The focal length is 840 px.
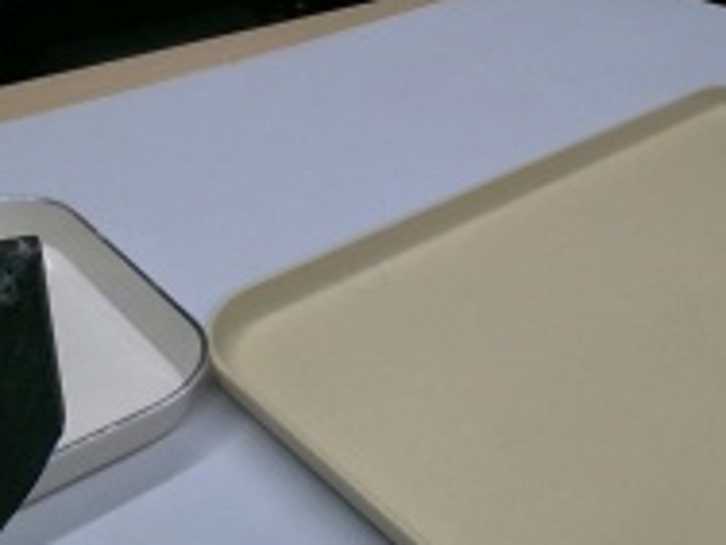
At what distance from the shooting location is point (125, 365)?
0.282m

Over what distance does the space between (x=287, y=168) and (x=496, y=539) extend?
23.1cm

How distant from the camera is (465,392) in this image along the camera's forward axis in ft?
0.886

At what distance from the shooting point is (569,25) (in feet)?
2.017

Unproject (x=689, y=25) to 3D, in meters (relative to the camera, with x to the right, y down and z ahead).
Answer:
(0.250, -0.190, 0.626)

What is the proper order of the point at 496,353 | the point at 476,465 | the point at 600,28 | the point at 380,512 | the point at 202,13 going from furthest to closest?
the point at 202,13
the point at 600,28
the point at 496,353
the point at 476,465
the point at 380,512

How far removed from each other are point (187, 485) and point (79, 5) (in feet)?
4.155

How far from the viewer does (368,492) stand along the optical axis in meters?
0.225

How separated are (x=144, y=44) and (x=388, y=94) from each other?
815mm

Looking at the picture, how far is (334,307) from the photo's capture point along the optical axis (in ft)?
1.008

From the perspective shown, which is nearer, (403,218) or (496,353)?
(496,353)

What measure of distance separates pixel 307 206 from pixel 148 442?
15.3 centimetres

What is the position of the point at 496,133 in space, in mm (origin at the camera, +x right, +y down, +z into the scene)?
(72, -75, 447)

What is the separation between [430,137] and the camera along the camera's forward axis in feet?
1.436

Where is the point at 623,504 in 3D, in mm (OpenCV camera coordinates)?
(73, 65, 232)

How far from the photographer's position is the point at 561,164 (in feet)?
1.294

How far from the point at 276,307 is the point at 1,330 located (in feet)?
0.737

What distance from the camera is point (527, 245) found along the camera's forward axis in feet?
1.137

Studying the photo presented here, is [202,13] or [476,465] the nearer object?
[476,465]

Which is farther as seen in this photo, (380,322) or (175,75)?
(175,75)

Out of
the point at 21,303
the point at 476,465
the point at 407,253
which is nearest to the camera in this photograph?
the point at 21,303

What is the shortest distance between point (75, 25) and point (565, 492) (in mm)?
1209

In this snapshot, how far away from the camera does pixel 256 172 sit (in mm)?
401
